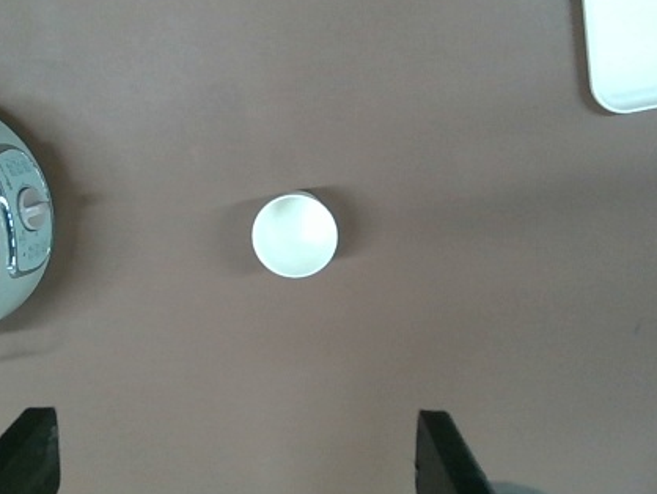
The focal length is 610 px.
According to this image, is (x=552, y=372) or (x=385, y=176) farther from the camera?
(x=552, y=372)

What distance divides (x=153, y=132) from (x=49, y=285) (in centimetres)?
20.6

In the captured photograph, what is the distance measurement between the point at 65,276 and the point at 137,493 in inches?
10.73

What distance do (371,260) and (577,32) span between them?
11.73 inches

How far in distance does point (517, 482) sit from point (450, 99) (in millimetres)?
432

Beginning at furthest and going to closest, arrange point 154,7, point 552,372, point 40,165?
point 552,372 → point 40,165 → point 154,7

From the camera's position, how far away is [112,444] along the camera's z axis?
2.278 ft

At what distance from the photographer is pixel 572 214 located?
0.64 metres

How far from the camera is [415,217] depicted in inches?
25.04

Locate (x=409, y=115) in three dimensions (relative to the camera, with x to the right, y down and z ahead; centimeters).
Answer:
(7.9, -13.1, 60.9)

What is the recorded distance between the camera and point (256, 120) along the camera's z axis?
23.86 inches

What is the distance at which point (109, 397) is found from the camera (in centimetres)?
67.9

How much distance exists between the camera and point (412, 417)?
0.69 m

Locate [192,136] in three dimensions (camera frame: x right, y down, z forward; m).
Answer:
(-0.139, -0.113, 0.608)

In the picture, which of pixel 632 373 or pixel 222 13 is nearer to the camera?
pixel 222 13

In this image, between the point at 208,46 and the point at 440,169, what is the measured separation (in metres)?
0.26

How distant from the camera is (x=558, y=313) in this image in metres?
0.67

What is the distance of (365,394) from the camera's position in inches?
26.96

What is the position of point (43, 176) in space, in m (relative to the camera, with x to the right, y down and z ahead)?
(-0.283, -0.069, 0.578)

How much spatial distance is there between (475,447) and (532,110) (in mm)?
370

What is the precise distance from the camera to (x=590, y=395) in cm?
69.1

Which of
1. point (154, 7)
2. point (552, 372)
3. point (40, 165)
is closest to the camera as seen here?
point (154, 7)

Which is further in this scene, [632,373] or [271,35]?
[632,373]
